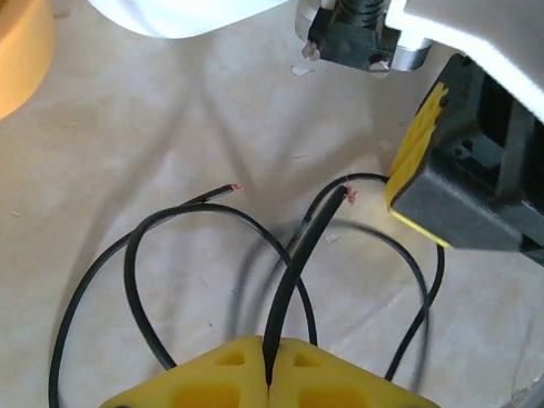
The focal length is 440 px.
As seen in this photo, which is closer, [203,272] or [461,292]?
[203,272]

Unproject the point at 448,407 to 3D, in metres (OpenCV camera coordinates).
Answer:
(0.083, 0.095, 0.204)

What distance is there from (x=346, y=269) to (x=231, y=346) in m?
0.122

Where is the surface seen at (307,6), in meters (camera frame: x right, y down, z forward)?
(0.009, -0.052, 0.115)

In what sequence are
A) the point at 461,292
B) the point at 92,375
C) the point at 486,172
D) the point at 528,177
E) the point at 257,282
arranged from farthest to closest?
the point at 461,292 → the point at 257,282 → the point at 92,375 → the point at 486,172 → the point at 528,177

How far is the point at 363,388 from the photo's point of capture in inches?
2.78

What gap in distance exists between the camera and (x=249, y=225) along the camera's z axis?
0.190 meters

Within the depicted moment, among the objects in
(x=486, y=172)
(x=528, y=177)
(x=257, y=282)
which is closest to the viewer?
(x=528, y=177)

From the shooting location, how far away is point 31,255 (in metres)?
0.164

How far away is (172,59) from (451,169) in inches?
4.88

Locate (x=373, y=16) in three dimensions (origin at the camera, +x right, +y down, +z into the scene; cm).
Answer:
(2.5, -4.7, 10.8)

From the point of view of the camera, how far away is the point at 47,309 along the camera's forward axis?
0.535ft

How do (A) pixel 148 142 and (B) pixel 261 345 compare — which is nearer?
(B) pixel 261 345

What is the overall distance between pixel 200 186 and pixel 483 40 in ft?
0.396

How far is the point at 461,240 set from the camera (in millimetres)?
175

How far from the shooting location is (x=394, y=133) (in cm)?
21.8

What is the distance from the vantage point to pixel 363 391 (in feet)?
0.229

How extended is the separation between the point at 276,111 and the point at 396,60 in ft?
0.296

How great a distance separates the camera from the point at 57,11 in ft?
0.592

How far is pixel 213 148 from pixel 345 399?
137 millimetres

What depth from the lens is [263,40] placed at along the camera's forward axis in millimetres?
205

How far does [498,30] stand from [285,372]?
0.092 m

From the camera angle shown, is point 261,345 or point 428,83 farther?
point 428,83
